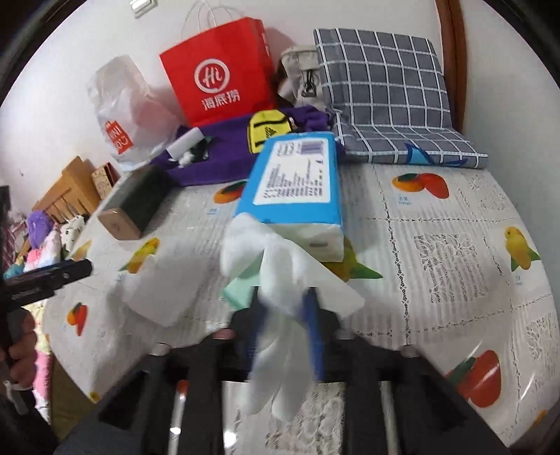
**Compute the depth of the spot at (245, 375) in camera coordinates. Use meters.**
About 0.065 m

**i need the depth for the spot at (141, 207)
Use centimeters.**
About 28.2 cm

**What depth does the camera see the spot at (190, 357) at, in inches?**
About 2.6 in

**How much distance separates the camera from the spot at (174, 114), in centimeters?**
About 45.8 cm

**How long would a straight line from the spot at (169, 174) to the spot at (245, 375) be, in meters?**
About 0.361 m

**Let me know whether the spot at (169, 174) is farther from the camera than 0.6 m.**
No

